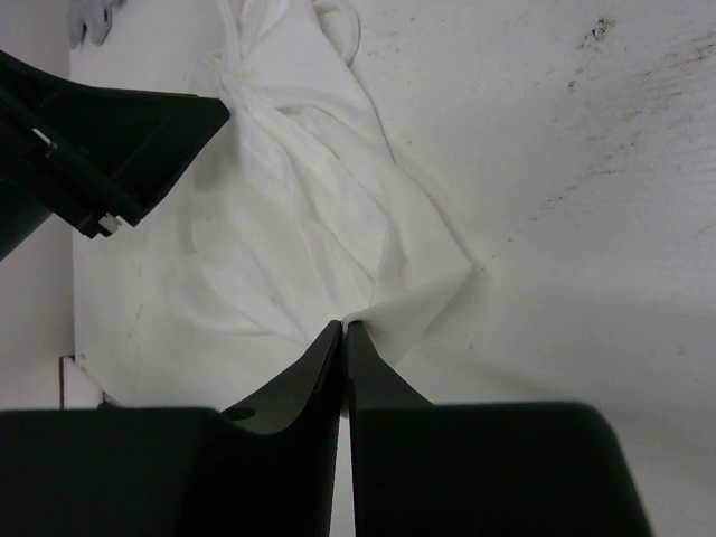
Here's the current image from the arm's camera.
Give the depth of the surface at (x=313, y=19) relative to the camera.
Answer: Roughly 23.9 cm
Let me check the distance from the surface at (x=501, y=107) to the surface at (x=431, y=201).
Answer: Roughly 4.8 cm
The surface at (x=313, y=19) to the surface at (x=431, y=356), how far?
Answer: Roughly 19.0 cm
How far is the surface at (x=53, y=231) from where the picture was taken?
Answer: Roughly 69.1 cm
